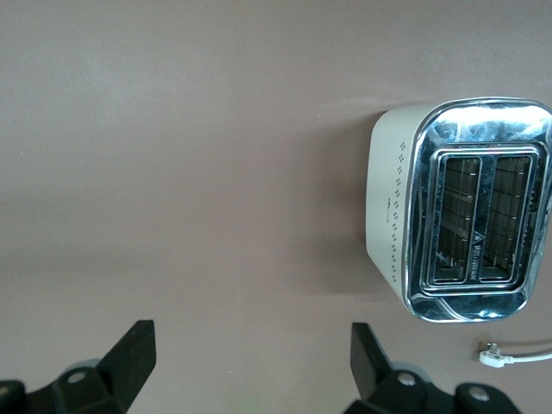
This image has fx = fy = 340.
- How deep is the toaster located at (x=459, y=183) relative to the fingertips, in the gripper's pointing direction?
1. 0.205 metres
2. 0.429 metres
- 1
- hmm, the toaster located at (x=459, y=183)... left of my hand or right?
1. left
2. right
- 2
